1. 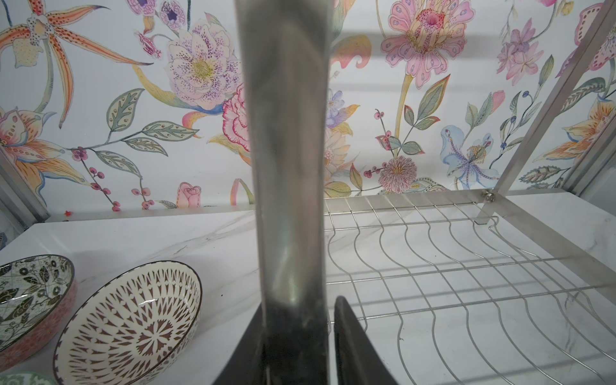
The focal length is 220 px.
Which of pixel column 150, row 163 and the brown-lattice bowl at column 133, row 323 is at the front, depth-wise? the brown-lattice bowl at column 133, row 323
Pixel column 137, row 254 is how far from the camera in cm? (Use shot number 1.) roughly 33.0 centimetres
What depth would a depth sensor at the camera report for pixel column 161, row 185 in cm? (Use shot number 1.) roughly 42.6 centimetres
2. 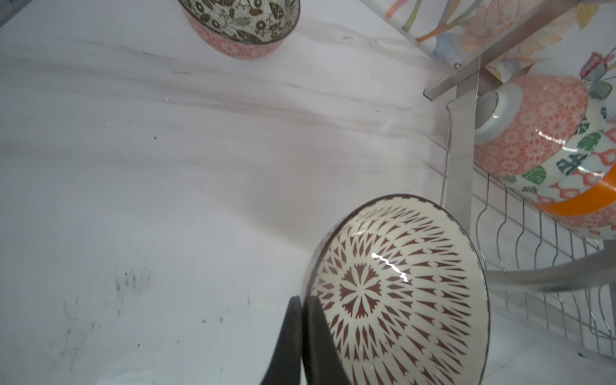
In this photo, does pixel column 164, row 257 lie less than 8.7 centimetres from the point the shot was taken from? no
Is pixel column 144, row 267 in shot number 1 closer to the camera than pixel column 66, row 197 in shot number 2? no
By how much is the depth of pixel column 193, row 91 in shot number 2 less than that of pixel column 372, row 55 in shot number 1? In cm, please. 15.0 centimetres
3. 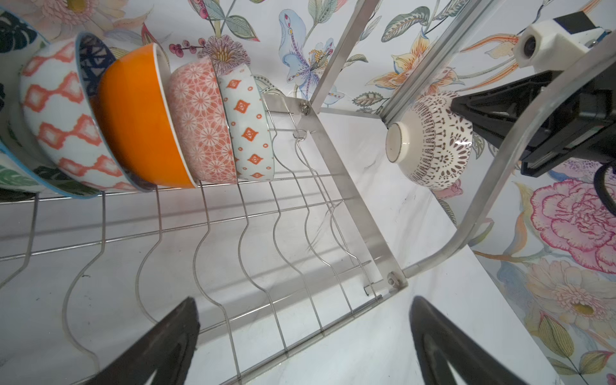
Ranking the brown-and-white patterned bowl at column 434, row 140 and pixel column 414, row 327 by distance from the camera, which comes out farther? the brown-and-white patterned bowl at column 434, row 140
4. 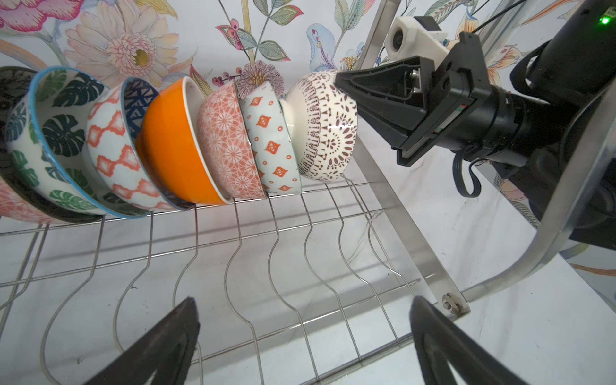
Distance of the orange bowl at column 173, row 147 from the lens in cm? roughly 16.5 centimetres
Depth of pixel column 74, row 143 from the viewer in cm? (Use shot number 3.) roughly 13.3 centimetres
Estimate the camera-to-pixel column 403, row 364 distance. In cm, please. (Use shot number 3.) roughly 25.6 centimetres
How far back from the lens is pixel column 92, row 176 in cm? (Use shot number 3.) roughly 14.7 centimetres
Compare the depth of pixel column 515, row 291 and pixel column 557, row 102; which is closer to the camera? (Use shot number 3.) pixel column 557, row 102
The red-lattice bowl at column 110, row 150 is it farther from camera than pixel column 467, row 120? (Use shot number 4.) no
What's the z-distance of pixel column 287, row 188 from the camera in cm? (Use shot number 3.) roughly 32.3 centimetres
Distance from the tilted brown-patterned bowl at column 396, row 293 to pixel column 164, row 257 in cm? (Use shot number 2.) roughly 18.5 centimetres
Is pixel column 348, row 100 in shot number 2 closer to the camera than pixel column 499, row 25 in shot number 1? yes
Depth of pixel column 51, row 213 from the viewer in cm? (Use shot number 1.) roughly 42.0 centimetres
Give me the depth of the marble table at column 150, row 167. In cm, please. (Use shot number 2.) roughly 19.2 centimetres
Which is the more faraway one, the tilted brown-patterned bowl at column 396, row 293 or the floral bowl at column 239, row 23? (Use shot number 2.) the floral bowl
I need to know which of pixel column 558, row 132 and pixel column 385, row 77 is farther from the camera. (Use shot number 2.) pixel column 385, row 77
